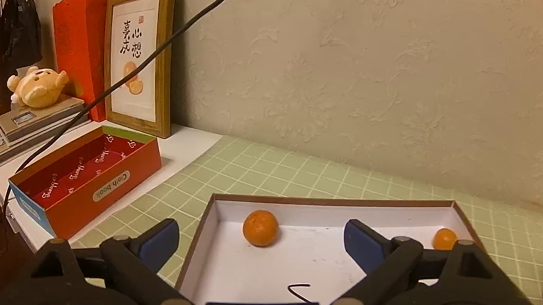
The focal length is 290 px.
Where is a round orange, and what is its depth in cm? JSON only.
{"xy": [260, 228], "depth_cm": 32.9}
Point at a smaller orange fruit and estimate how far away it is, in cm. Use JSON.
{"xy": [444, 237], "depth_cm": 30.3}
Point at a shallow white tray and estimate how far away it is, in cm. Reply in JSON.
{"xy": [231, 274], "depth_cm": 30.6}
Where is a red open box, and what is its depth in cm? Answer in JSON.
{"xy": [113, 180], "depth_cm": 40.3}
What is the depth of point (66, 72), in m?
0.715
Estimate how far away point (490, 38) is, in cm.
32.5
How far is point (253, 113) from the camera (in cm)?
59.4
